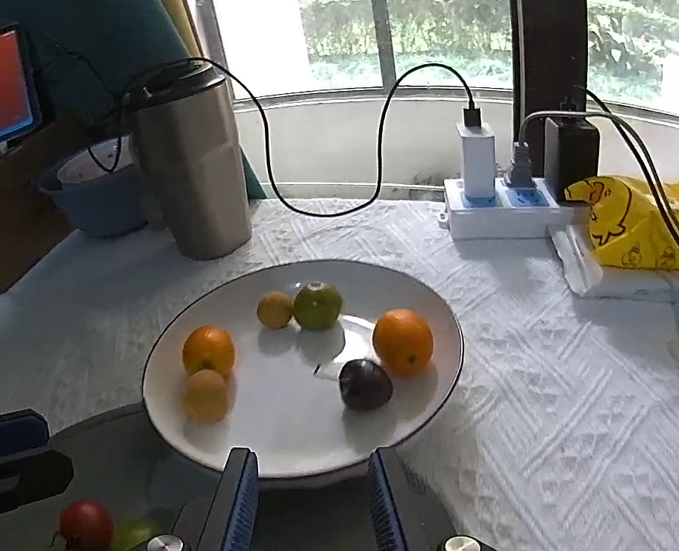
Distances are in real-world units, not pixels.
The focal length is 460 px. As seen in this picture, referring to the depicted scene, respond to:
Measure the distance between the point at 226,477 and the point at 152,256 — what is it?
0.37 m

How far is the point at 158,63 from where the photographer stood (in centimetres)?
39.3

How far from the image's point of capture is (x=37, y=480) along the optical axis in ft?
0.39

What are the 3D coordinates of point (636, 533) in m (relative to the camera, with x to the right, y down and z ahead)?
(0.140, 0.111, 0.153)

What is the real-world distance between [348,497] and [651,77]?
2107 mm

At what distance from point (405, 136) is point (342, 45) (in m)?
0.48

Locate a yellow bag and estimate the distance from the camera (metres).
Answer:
(654, 224), 0.257 metres

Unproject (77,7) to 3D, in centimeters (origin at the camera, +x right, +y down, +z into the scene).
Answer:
(-31.6, -35.4, 43.8)

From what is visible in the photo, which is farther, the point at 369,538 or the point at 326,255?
the point at 326,255

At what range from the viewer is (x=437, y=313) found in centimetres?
26.2

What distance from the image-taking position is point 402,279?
0.29 meters

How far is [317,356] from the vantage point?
10.74 inches

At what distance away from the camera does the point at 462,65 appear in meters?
1.74

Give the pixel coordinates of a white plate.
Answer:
[429,420]

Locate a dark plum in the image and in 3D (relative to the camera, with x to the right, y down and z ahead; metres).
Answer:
[365, 383], at (0.013, 0.052, 0.219)

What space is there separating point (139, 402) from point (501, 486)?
21.8 cm

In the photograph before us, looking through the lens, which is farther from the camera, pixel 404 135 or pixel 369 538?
pixel 404 135

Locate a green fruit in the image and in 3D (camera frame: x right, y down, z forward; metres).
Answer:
(318,304), at (-0.013, 0.018, 0.281)

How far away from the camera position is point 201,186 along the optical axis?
1.198 ft

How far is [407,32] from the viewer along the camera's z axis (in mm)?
1708

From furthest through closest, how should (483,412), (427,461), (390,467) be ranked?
(483,412), (427,461), (390,467)
